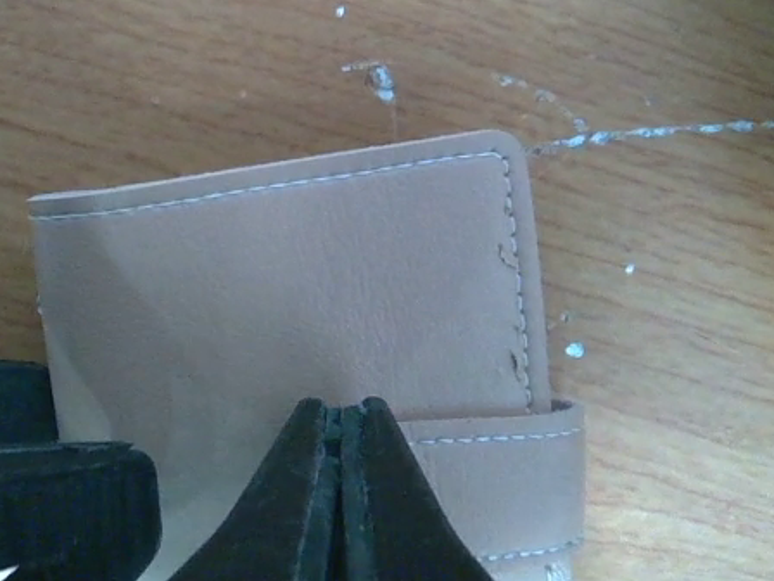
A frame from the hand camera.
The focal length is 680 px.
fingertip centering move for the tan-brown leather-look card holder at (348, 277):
0.0 cm to the left and 1.7 cm up
